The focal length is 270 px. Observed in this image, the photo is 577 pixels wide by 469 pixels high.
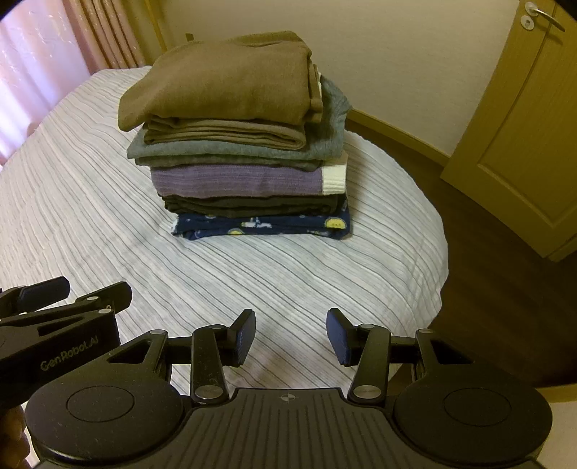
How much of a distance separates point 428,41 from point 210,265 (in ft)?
3.83

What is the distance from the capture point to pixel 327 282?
409 millimetres

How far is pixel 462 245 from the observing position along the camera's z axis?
3.367 ft

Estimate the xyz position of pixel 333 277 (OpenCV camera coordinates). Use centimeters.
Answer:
(8.9, 5.1, 41.0)

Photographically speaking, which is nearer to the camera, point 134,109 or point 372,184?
point 134,109

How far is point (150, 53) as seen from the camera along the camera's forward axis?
1317 mm

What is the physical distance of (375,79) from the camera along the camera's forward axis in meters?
1.03

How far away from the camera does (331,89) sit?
327 mm

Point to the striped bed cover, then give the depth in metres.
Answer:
(271, 274), 0.417 metres

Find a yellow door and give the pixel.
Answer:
(523, 126)

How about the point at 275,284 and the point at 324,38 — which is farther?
the point at 324,38

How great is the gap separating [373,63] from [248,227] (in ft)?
3.60

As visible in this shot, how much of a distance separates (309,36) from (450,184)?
3.434 feet

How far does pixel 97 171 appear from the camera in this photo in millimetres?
554

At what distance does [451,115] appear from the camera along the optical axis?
91.8 centimetres

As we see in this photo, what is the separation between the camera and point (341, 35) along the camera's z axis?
926 millimetres

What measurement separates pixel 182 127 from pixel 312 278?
0.29 m

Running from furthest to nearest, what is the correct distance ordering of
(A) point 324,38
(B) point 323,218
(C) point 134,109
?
(A) point 324,38, (B) point 323,218, (C) point 134,109

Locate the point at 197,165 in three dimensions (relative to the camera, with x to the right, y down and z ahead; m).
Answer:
(-0.107, -0.107, 0.339)
